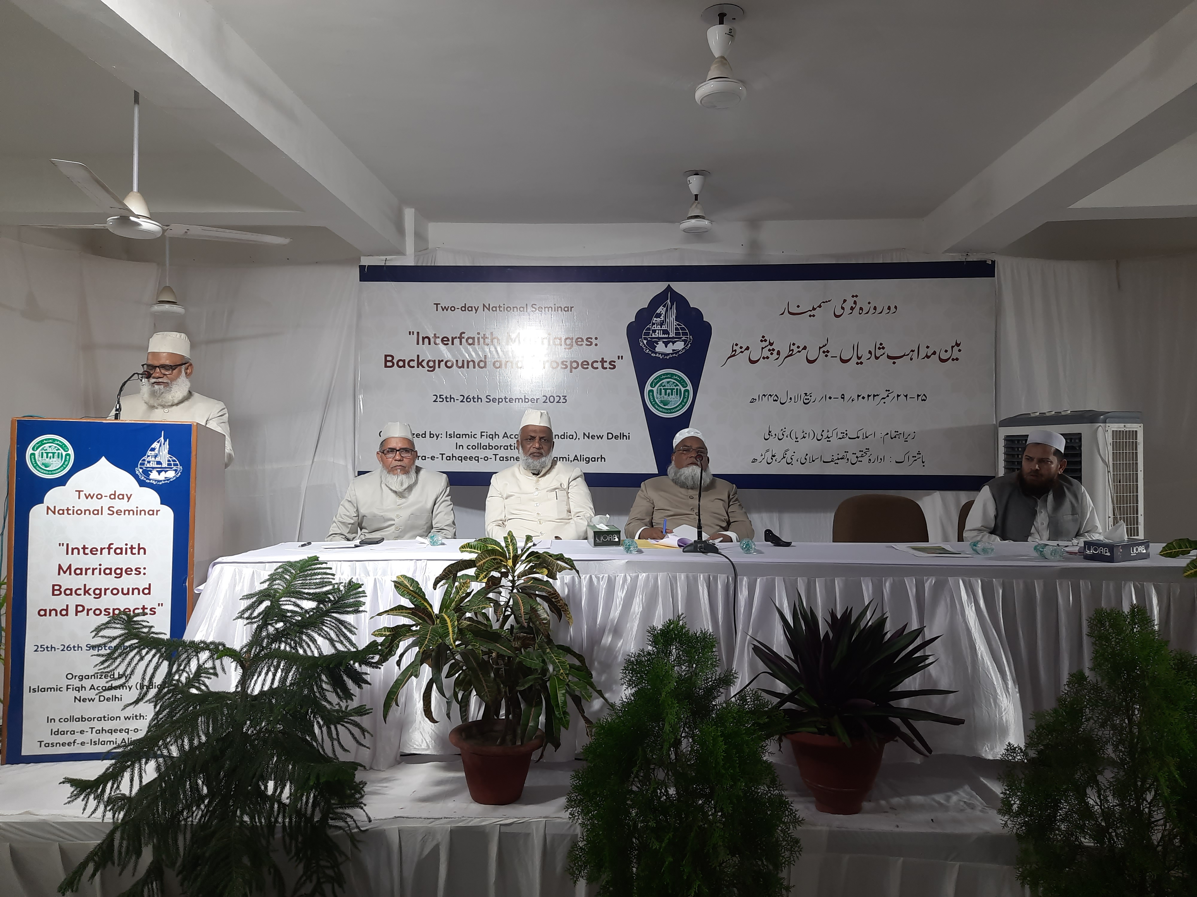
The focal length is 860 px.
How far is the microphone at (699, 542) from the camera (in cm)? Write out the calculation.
Edges: (699, 467), (714, 553)
Actual size across the view ≈ 36.0 cm
Size in the image = √((714 − 699)² + (553 − 467)²) = 87 px
Distance = focal length × actual size ÷ size in the image = 860 × 36.0 ÷ 87 = 355.9 cm
